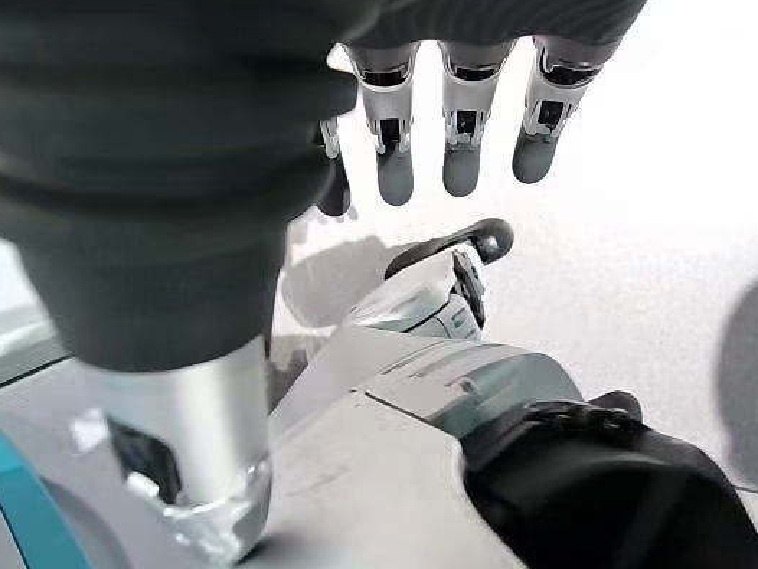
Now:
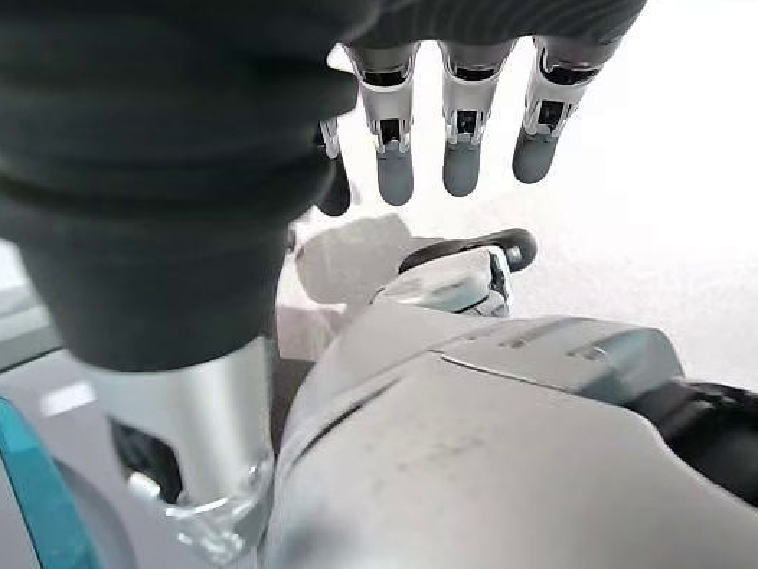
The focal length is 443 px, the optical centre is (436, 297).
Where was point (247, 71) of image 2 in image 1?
on the gripper
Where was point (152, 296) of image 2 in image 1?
on the gripper
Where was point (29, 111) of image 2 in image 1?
on the gripper
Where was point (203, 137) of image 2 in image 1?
on the gripper
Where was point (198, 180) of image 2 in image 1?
on the gripper
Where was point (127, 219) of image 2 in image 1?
on the gripper
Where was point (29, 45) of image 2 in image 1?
on the gripper
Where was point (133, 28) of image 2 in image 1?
on the gripper
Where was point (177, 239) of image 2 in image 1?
on the gripper
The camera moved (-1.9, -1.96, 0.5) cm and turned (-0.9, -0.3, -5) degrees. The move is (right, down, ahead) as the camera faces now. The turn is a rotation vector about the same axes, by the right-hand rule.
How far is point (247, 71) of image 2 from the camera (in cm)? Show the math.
Same point in image 1: it moves with the camera, so can't triangulate
Depth: about 4.6 cm
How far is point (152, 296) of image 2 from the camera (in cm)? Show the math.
Same point in image 1: it moves with the camera, so can't triangulate
Depth: about 5.3 cm
